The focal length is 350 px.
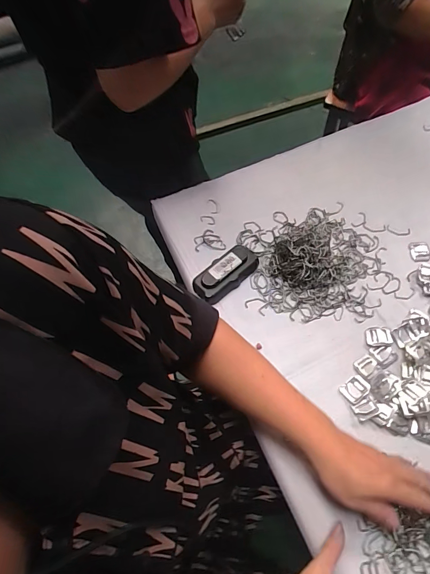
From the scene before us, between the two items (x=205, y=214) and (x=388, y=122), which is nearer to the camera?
(x=205, y=214)

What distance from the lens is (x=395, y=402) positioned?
0.411 m

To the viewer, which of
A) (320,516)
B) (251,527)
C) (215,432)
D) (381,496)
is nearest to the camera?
(381,496)

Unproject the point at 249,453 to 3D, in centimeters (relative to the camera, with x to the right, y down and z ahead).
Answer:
(5.6, 25.6, 50.2)

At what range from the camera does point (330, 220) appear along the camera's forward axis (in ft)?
1.915

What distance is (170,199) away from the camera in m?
0.653

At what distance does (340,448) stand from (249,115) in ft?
4.782

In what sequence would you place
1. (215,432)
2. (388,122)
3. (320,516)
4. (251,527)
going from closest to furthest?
(320,516) < (215,432) < (251,527) < (388,122)

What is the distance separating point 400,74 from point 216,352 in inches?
35.52

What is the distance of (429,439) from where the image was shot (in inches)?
15.38

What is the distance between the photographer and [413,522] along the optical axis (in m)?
0.341

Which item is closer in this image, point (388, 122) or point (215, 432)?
point (215, 432)

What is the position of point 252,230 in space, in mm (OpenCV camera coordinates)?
(70, -91, 593)

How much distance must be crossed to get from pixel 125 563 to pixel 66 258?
0.235 metres

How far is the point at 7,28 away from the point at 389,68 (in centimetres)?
216.0

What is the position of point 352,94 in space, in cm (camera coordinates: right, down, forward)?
(40.1, -53.9, 99.3)

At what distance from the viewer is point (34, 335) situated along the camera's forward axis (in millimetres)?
203

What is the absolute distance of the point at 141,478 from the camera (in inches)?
10.45

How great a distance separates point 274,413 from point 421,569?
244 millimetres

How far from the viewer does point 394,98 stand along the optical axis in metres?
0.911

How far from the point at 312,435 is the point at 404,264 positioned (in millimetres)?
332

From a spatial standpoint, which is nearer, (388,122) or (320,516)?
(320,516)

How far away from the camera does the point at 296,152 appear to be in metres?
0.671
